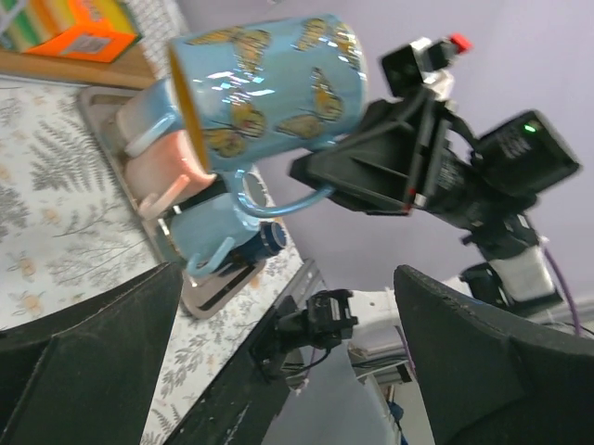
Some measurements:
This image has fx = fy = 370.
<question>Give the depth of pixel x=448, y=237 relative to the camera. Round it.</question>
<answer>approx. 32 inches</answer>
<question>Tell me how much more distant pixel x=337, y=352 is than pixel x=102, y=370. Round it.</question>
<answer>approx. 30 inches</answer>
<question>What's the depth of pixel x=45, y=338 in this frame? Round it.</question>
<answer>approx. 3 inches</answer>
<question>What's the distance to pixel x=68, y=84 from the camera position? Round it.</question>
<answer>approx. 18 inches</answer>
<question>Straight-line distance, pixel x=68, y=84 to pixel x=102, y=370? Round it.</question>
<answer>approx. 19 inches</answer>
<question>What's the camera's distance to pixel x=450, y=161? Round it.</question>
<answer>approx. 12 inches</answer>
